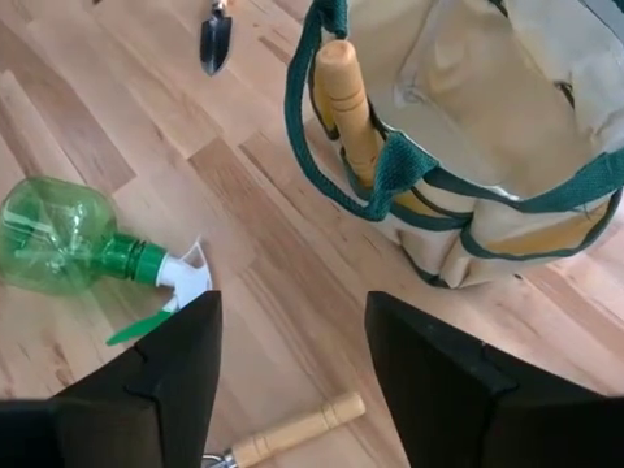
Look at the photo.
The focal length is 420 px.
> If the wooden-handled trowel at pixel <215, 46> is to end up where the wooden handle at pixel <338, 65> is now, must it go left or right in the camera view?
right
> Sorting the wooden-handled trowel at pixel <215, 46> and the wooden handle at pixel <338, 65> by pixel x in ascending order, which comes first, the wooden-handled trowel at pixel <215, 46> or the wooden handle at pixel <338, 65>?
the wooden-handled trowel
> In a depth map where nearer surfaces are rendered brighter, which of the bottle at pixel <59, 246> or the wooden-handled trowel at pixel <215, 46> would appear brighter?
the bottle
> Of the left or right border of the picture, which does the bag at pixel <515, 98> sit away from?
left
> If each half of the frame held a separate inventory, which half's inventory, right or left, would contain the bottle at pixel <59, 246>?
left
